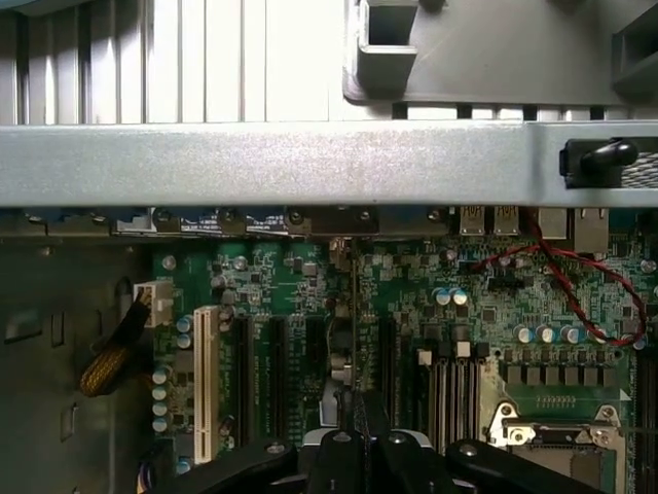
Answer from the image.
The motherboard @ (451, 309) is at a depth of 23 cm.
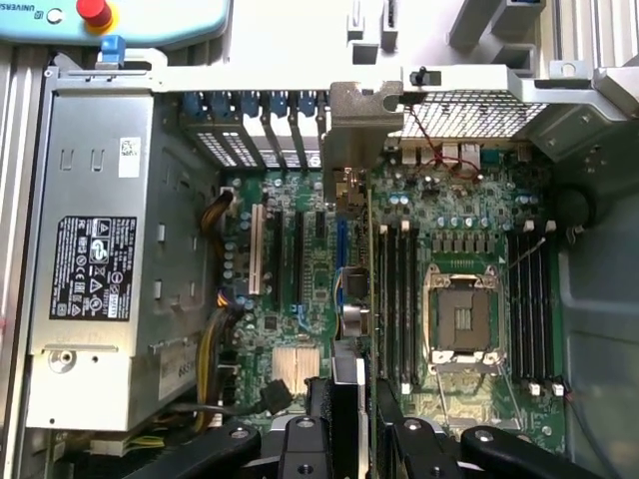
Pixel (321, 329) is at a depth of 37 cm.
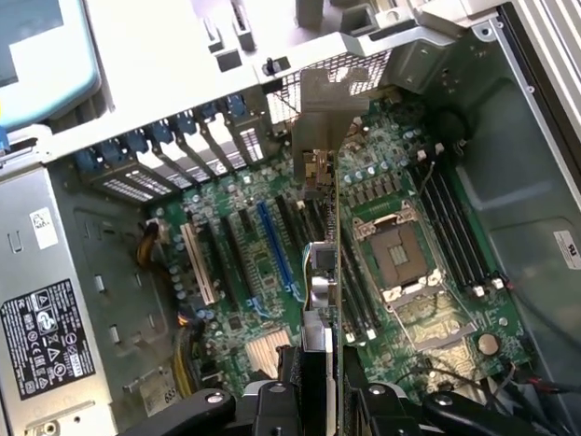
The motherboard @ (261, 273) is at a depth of 38 cm.
